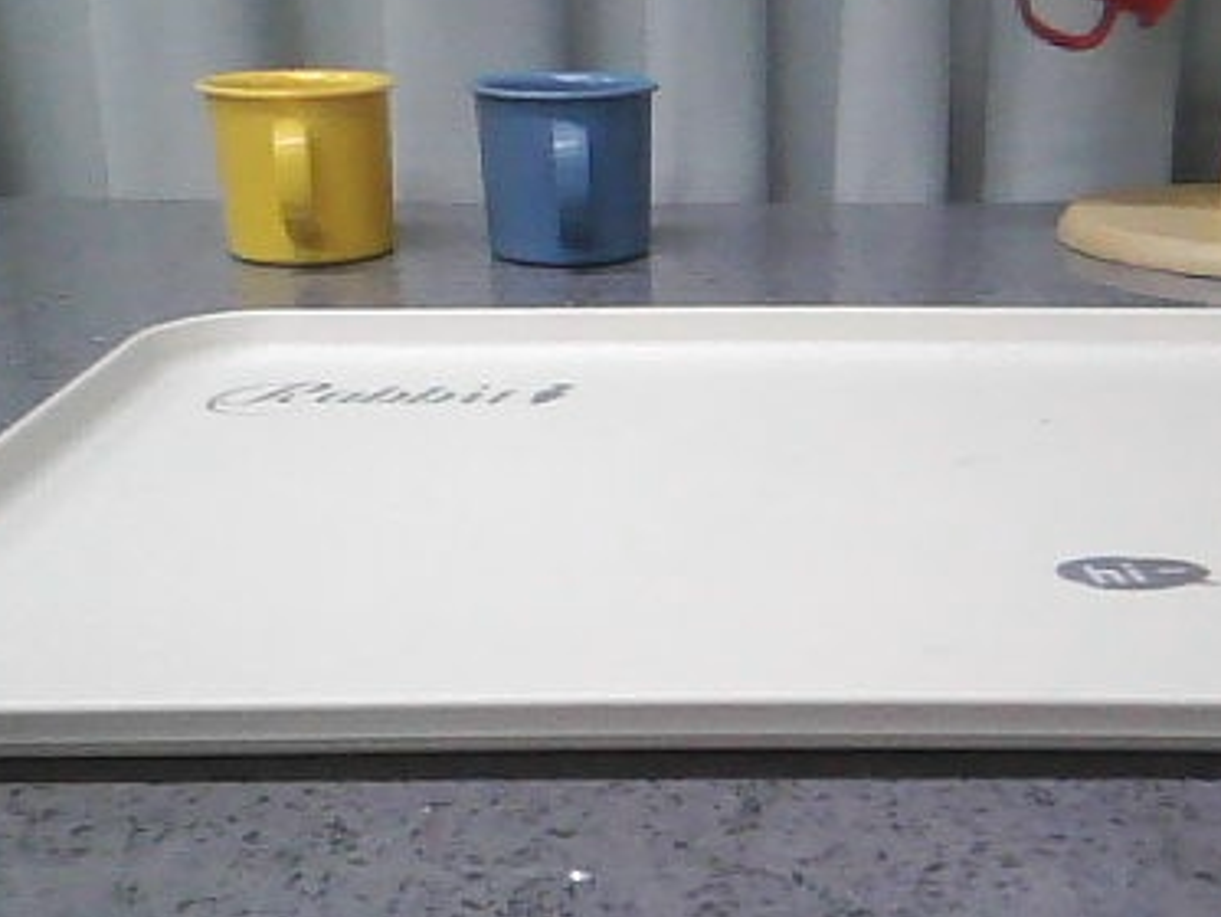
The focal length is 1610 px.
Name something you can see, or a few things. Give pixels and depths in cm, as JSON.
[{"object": "blue mug", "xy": [567, 152], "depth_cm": 60.5}, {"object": "yellow mug", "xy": [302, 155], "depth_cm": 60.5}]
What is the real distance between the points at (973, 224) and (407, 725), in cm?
63.9
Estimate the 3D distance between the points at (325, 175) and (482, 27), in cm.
16.7
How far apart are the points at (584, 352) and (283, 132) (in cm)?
19.1
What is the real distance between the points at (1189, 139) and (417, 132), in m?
0.39
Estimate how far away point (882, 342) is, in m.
0.50
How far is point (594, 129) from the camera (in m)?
0.61
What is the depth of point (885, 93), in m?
0.75
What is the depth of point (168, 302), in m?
0.79
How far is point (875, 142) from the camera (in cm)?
75.8
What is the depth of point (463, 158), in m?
0.76
